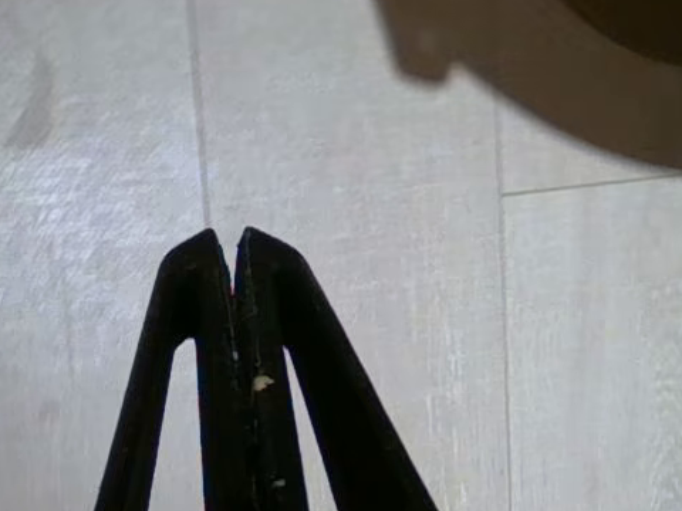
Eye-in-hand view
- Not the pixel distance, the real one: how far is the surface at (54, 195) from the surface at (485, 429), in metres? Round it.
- ~0.33 m
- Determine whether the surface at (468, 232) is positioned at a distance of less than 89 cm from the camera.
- Yep.
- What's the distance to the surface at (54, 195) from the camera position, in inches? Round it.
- It's roughly 18 in from the lens.
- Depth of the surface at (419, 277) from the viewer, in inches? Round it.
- The depth is 23 in.
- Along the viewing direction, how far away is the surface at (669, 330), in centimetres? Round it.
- Roughly 69 cm from the viewpoint.
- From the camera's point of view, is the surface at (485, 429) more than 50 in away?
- Nope.
